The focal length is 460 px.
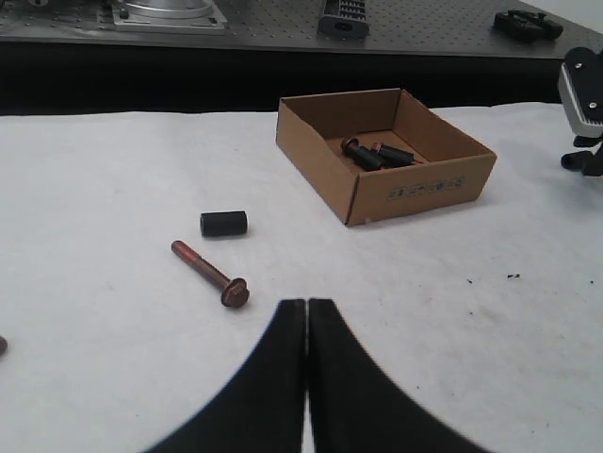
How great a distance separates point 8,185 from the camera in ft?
1.192

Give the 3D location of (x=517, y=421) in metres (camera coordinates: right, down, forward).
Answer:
(0.119, 0.118, 0.259)

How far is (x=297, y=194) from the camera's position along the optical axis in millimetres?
407

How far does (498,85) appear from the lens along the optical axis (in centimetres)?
68.8

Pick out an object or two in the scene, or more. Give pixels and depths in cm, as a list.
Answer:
- short black cylindrical sleeve (223, 223): 34.3 cm
- shallow brown cardboard box (424, 189): 39.6 cm
- white sheet (94, 169): 39.6 cm
- long copper-coloured metal bolt (208, 274): 30.3 cm

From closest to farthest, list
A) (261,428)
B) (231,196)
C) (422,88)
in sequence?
(261,428)
(231,196)
(422,88)

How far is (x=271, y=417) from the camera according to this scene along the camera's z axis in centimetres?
6.8

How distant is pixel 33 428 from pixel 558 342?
0.309 m

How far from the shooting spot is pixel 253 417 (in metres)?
0.068

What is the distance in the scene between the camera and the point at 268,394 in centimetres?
7.5

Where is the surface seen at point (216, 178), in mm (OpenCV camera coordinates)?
(-76, -25, 411)

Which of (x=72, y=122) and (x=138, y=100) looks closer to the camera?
(x=72, y=122)

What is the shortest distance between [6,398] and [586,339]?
13.67 inches

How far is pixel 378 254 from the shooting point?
358 millimetres

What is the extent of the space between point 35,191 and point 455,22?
697 mm

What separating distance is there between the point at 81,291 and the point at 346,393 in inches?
10.24

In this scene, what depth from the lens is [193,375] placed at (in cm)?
25.5
